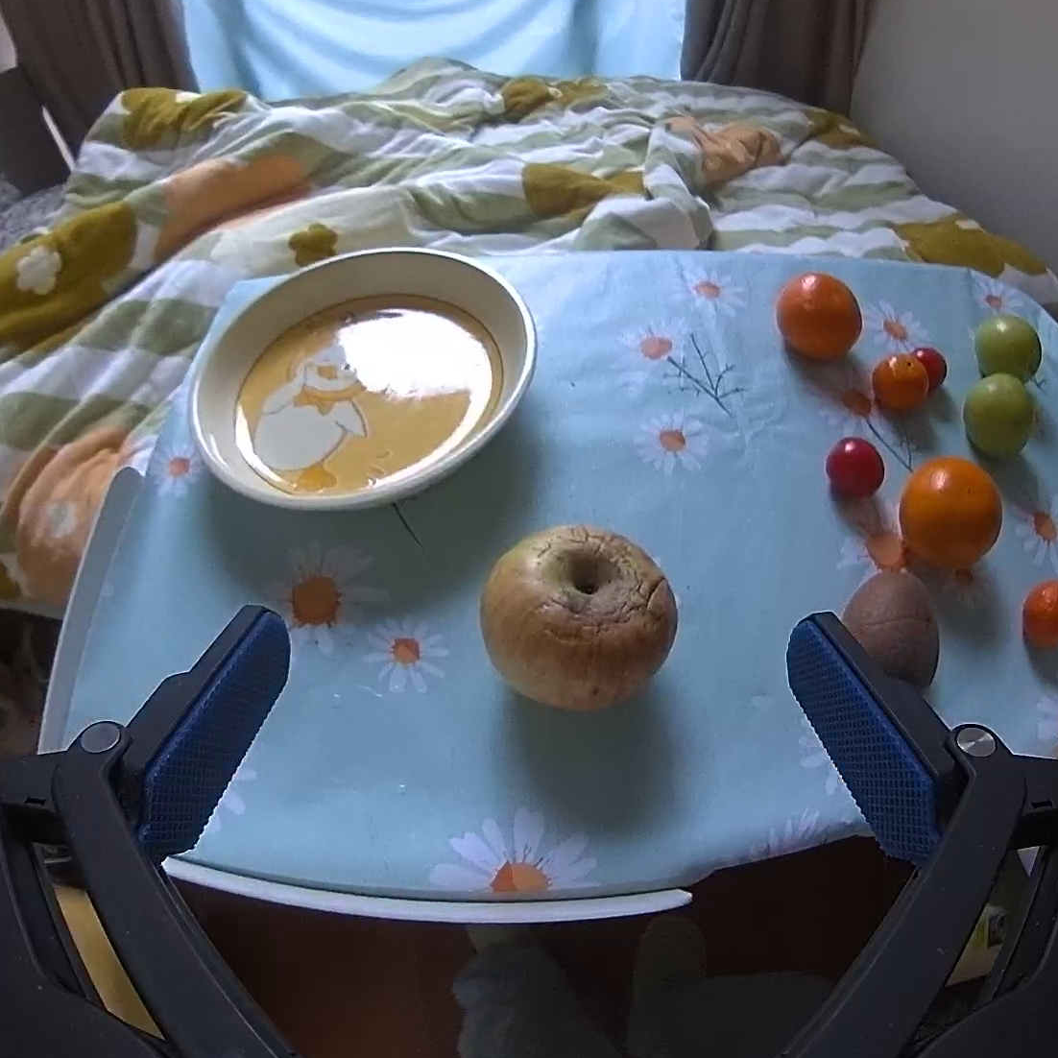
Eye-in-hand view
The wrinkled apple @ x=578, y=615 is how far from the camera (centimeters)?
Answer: ~19.0 cm
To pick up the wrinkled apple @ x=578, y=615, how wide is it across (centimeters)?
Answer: ~7.0 cm
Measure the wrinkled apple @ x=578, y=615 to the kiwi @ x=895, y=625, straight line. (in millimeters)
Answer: ~138 mm
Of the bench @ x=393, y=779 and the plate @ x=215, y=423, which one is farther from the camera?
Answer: the plate
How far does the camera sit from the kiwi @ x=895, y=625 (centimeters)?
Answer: ~20.7 cm
